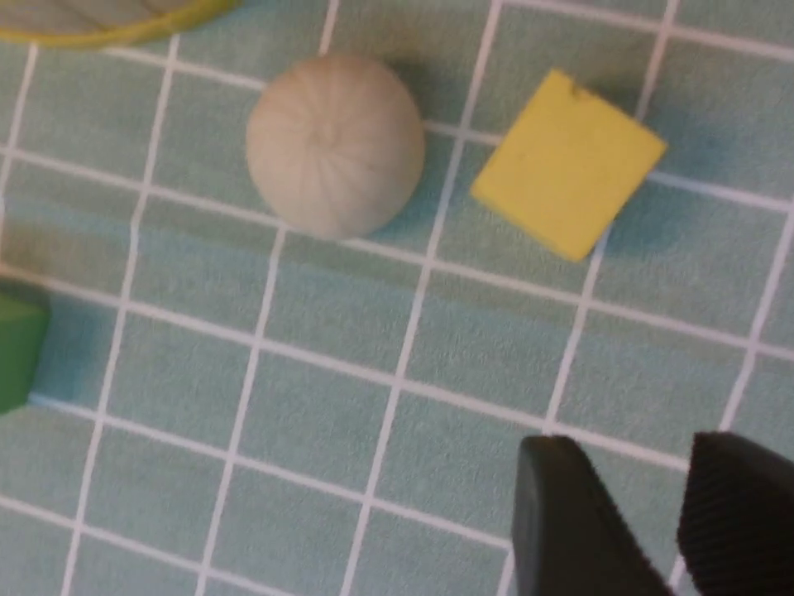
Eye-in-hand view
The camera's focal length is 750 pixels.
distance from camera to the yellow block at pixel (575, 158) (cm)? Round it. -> 19 centimeters
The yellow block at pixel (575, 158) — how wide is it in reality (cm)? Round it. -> 3 centimeters
